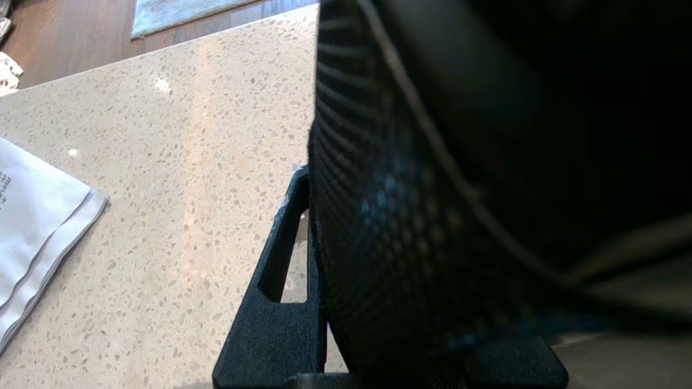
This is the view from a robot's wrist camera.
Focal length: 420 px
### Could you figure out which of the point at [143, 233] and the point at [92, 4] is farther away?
the point at [92, 4]

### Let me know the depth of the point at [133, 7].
72.2 inches

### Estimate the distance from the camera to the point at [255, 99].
10.7 inches

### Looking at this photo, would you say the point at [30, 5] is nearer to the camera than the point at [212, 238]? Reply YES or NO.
NO

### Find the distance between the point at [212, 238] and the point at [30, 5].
105.1 inches

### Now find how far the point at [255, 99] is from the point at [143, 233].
4.4 inches

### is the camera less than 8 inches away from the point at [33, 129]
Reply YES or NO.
NO

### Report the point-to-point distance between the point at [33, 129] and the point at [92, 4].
82.9 inches

